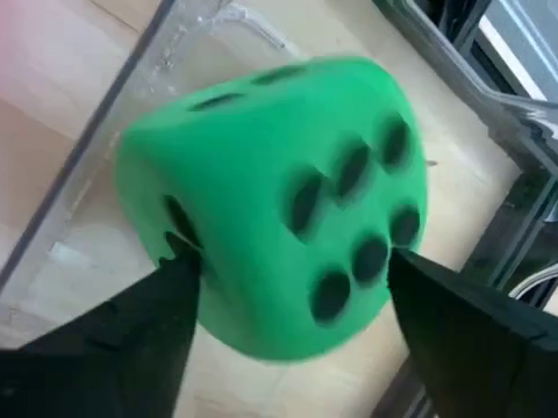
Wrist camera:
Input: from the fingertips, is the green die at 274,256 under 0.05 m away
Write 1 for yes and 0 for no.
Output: 1
